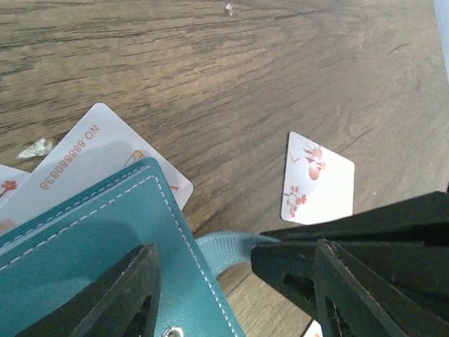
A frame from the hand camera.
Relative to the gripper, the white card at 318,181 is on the right.
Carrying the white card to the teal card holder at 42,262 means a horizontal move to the left in the frame.
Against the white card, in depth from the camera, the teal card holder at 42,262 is closer.
